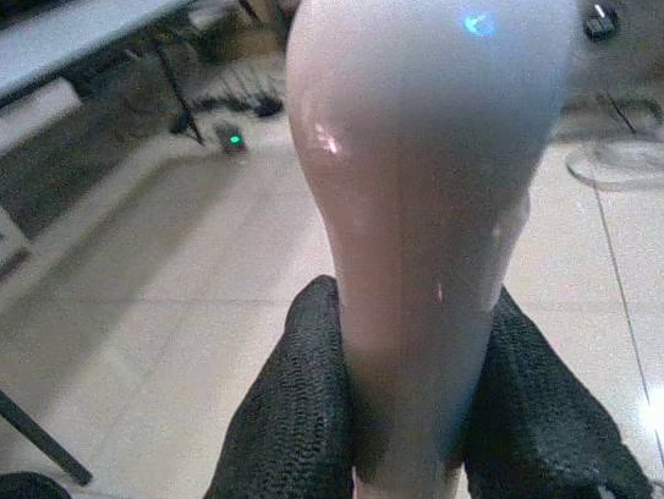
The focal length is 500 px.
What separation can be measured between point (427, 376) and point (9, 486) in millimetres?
1066

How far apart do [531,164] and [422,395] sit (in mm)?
32

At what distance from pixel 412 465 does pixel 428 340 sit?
26 mm

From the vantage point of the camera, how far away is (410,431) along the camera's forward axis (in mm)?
67

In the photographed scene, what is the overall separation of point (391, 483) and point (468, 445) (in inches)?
0.56

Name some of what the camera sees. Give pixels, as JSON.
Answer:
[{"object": "broom handle", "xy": [427, 217]}]

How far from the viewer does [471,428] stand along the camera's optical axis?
7.2cm

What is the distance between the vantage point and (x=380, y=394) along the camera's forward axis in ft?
0.210

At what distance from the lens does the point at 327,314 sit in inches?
2.81

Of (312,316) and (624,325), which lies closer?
(312,316)

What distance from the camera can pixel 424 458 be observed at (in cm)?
7.2

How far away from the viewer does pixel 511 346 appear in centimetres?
6.8

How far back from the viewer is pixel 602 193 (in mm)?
1234

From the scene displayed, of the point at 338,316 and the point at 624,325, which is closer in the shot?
the point at 338,316

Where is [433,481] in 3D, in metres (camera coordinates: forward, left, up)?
(0.077, -0.016, -0.037)

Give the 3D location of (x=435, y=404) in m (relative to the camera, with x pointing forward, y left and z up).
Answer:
(0.064, -0.014, -0.020)

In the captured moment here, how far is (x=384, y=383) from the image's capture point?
0.063 metres
